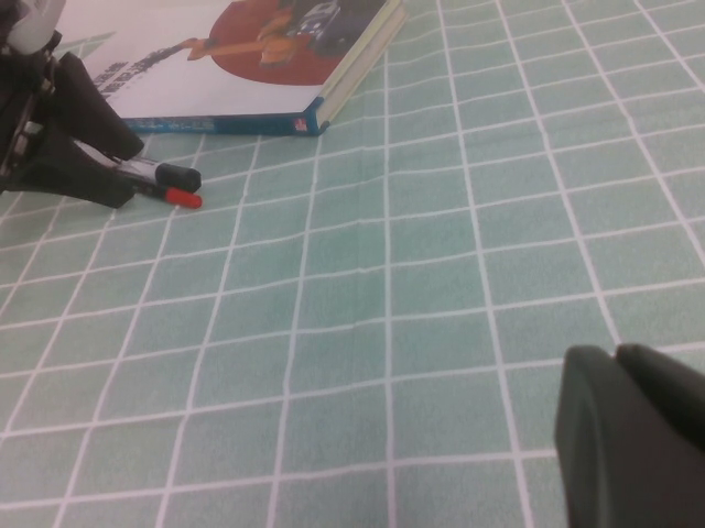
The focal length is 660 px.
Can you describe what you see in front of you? I see a surface covered with a pale green cloth that has a grid of white lines. A thick book with an illustrated cover lies at the top left, and near it a black mechanical-looking part sits by some slim pen-like items, one with a red end and one with a black end. A dark, blurry shape pokes in at the bottom right, and most of the cloth is empty.
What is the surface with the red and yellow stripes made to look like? It's green with a white grid, not striped.
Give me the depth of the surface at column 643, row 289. roughly 29.4cm
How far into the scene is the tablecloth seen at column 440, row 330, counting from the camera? roughly 30.7cm
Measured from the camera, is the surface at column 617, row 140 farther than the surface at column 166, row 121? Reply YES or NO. NO
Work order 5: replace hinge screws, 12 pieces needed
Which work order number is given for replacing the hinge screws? Work order 5
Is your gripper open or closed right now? I can't tell for sure, because too little of my gripper is in view.
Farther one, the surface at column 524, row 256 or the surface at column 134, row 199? the surface at column 134, row 199
